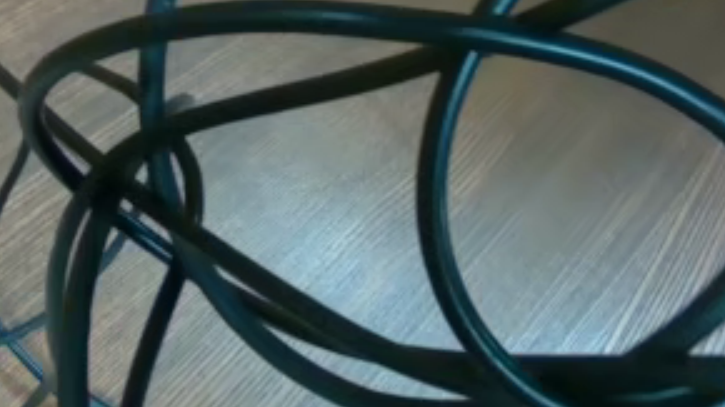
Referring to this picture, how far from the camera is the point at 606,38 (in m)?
0.594

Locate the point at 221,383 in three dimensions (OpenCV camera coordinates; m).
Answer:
(-0.062, 0.078, 0.346)

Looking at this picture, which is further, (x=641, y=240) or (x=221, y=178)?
(x=641, y=240)

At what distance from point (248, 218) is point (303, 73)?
0.095 meters

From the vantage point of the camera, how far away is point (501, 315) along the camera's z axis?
446mm

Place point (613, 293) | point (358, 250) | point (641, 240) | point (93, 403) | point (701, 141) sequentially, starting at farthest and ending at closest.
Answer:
point (701, 141) → point (641, 240) → point (613, 293) → point (358, 250) → point (93, 403)

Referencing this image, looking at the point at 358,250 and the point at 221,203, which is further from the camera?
the point at 358,250

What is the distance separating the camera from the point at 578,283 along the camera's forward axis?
487mm

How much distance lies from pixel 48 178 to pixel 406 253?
0.604ft

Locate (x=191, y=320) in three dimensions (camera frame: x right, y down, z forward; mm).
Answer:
(-76, 52, 349)

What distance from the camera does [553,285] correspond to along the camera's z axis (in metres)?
0.475

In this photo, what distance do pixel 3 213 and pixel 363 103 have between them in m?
0.204

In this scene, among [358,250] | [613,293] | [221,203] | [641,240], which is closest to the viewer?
[221,203]

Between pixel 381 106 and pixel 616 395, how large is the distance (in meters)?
0.369

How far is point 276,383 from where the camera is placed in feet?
1.183

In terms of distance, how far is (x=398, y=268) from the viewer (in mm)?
421

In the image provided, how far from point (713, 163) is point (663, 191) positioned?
7.0cm

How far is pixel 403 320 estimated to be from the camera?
0.410 meters

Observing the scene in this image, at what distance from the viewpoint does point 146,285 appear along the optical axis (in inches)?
13.49

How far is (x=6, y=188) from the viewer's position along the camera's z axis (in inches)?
12.84

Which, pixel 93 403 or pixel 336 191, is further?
pixel 336 191

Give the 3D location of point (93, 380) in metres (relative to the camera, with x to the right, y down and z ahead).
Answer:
(-0.109, 0.072, 0.317)

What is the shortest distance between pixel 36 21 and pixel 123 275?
126 mm
